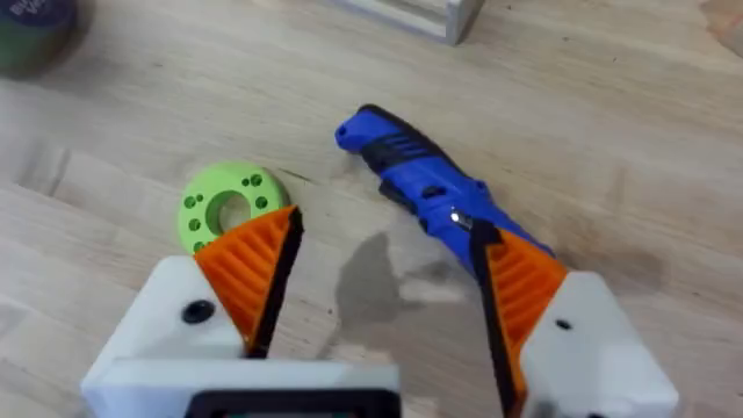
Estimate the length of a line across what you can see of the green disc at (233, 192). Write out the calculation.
Physical span: about 8.3 cm
Edges: (178, 221), (270, 174)
Span in the image = sqrt((270 - 178)^2 + (221 - 174)^2) = 103 px
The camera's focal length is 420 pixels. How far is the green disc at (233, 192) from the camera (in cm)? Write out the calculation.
Depth = focal length * physical span / span in the image = 420 * 8.3 / 103 = 33.8 cm
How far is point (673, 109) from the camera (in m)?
0.33
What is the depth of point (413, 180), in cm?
30.3
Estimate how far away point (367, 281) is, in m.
0.33
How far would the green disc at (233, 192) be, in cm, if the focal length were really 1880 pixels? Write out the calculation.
Depth = focal length * physical span / span in the image = 1880 * 8.3 / 103 = 151.5 cm
